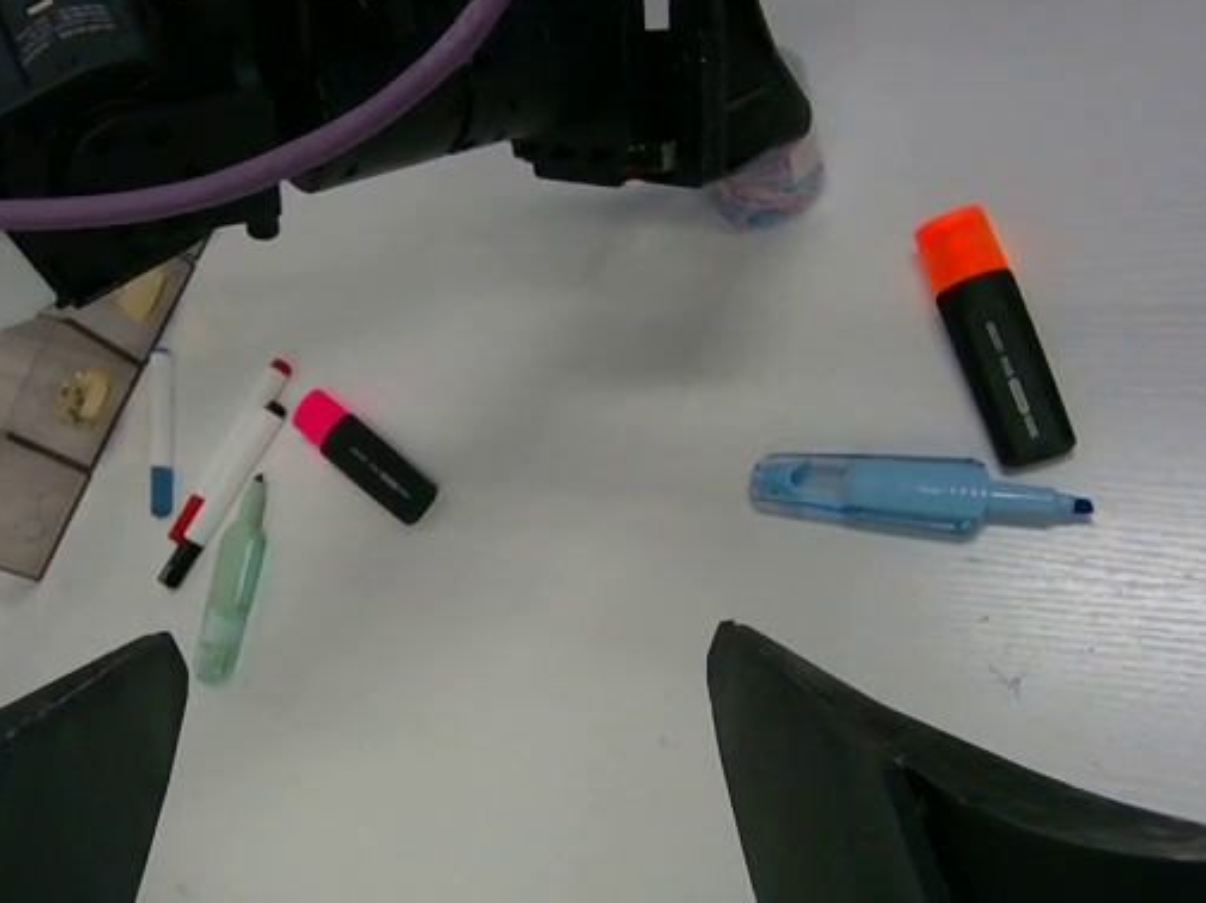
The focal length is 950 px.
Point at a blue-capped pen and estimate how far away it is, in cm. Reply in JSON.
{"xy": [932, 495], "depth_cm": 33.2}
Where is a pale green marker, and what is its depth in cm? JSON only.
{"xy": [242, 545], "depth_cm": 50.7}
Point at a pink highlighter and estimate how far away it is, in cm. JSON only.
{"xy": [354, 447], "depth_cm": 48.2}
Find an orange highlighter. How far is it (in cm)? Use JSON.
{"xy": [980, 299], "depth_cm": 34.3}
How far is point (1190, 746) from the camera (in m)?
0.283
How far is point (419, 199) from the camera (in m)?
0.540
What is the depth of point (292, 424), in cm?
51.9
